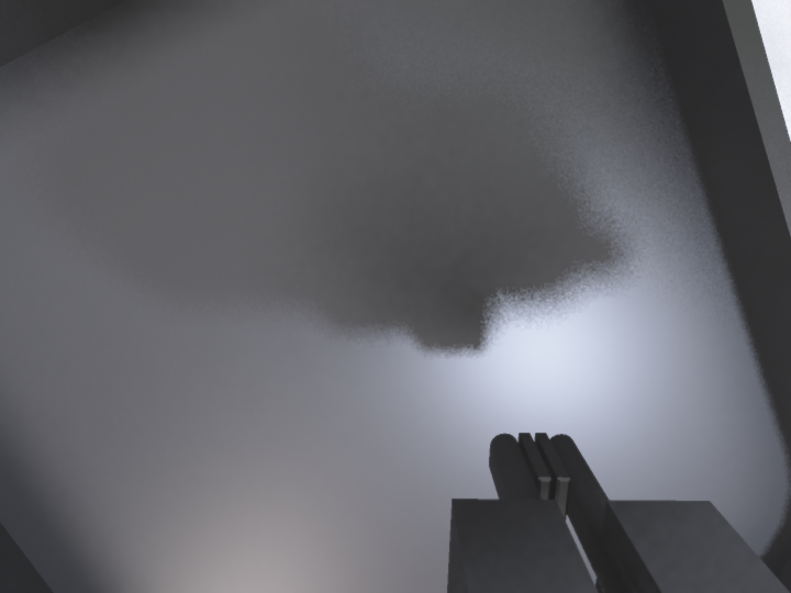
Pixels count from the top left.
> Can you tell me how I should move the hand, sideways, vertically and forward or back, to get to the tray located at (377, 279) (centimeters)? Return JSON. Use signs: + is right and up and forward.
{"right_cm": -3, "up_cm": 3, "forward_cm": 4}
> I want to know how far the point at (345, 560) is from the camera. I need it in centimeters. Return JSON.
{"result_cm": 17}
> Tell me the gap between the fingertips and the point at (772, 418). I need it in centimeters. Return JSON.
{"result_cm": 9}
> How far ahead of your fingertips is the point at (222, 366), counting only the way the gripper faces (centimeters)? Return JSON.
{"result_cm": 4}
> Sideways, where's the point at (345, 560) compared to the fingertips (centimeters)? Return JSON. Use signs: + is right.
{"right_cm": -4}
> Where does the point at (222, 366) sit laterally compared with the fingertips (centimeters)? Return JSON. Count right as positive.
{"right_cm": -7}
